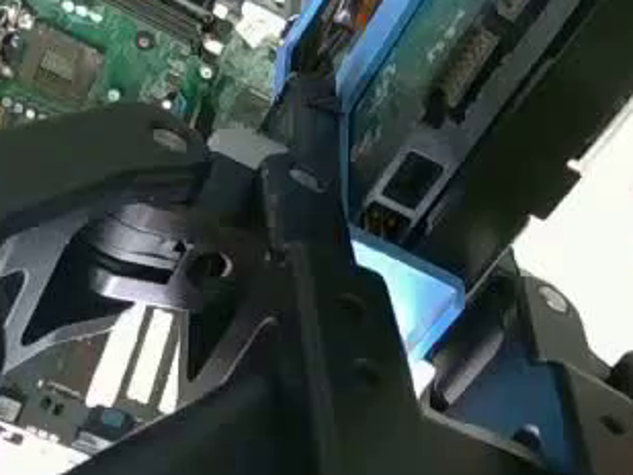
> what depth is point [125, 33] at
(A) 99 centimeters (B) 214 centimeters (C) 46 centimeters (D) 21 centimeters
C
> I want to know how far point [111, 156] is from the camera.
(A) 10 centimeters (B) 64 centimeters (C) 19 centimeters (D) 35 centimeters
A
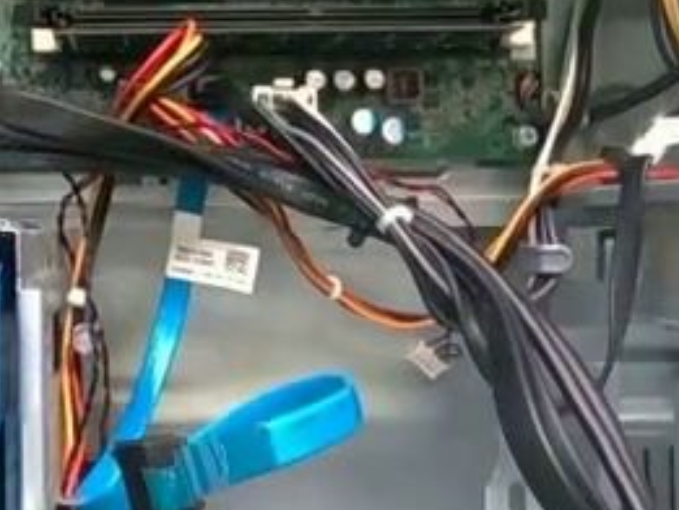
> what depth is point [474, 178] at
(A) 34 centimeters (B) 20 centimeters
A
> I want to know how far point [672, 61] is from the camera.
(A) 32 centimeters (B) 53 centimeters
A
